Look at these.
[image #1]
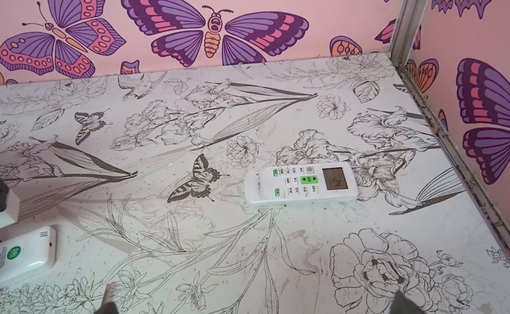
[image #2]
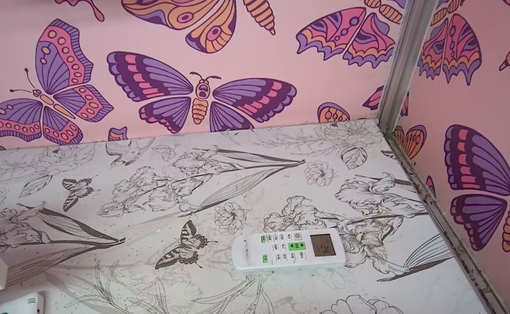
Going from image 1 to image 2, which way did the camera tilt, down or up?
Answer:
up
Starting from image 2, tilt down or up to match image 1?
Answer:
down
